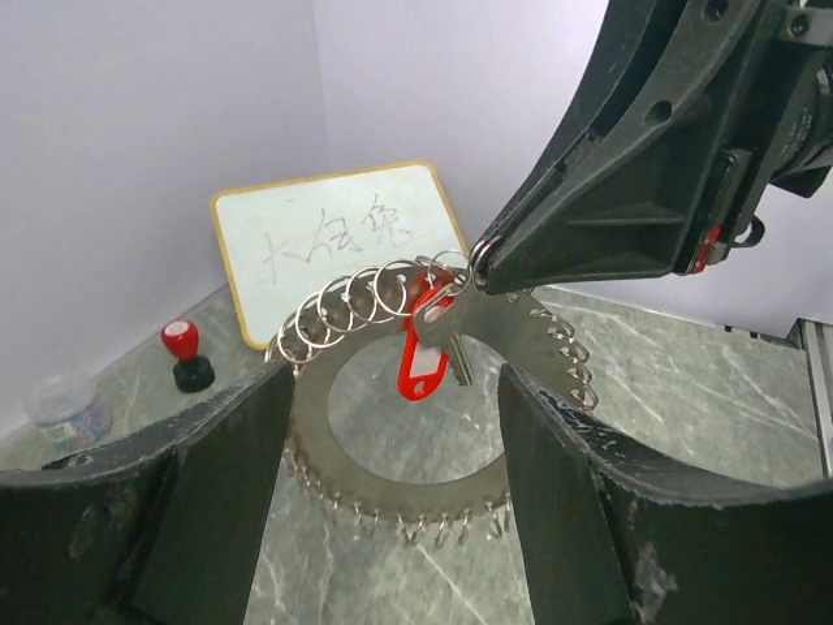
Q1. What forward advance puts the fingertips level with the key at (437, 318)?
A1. Looking down the gripper's axis, the fingertips are behind the key at (437, 318) by 39 mm.

